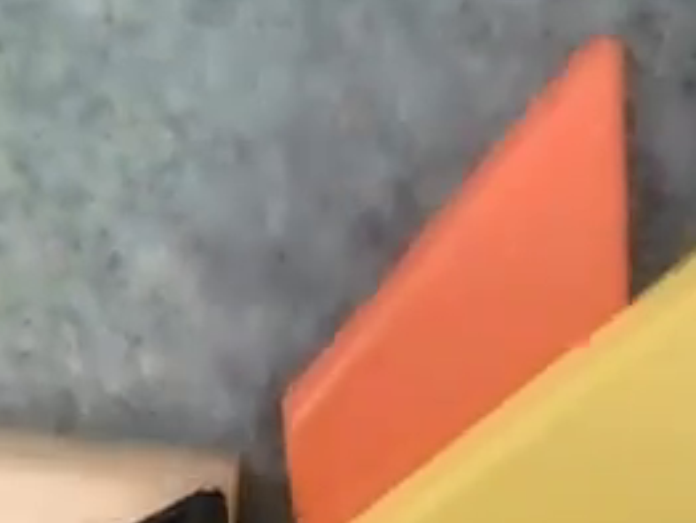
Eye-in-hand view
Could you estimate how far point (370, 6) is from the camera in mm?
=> 124
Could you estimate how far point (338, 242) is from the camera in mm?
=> 128
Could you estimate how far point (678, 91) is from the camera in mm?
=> 126
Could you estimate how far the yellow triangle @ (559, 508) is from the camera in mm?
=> 114
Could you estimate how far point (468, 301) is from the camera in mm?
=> 121
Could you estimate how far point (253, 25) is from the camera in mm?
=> 124
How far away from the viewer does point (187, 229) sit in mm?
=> 127
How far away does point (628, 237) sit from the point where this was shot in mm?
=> 121
